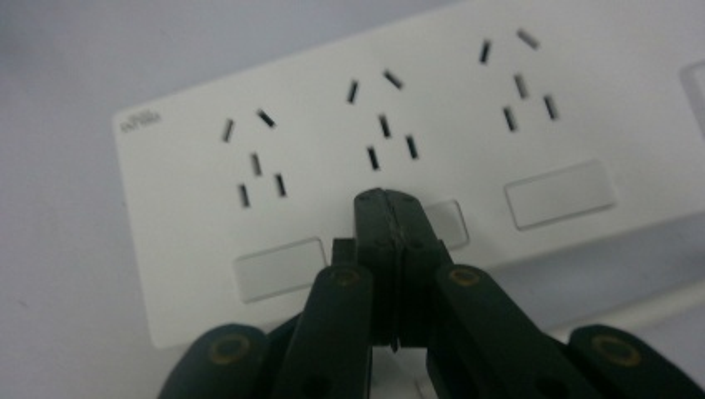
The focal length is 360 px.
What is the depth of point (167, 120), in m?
0.125
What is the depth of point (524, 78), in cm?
11.2
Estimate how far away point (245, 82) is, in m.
0.123
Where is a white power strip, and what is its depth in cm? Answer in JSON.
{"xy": [497, 107], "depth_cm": 11.2}
